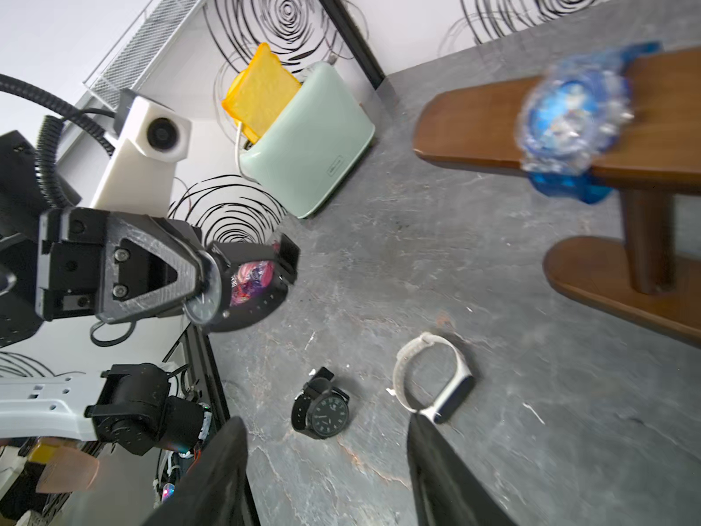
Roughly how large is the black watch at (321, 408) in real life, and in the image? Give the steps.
True size ≈ 5.9 cm
Edges: (299, 432), (340, 389)
Size in the image = √((340 − 299)² + (432 − 389)²) = 59 px
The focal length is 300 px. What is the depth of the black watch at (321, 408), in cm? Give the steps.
Depth = focal length × true size / size in the image = 300 × 5.9 / 59 = 30.0 cm
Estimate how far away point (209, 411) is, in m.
0.451
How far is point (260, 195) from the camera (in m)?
0.718
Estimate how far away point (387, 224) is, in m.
0.425
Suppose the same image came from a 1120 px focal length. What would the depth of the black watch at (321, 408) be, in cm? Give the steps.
Depth = focal length × true size / size in the image = 1120 × 5.9 / 59 = 112.0 cm
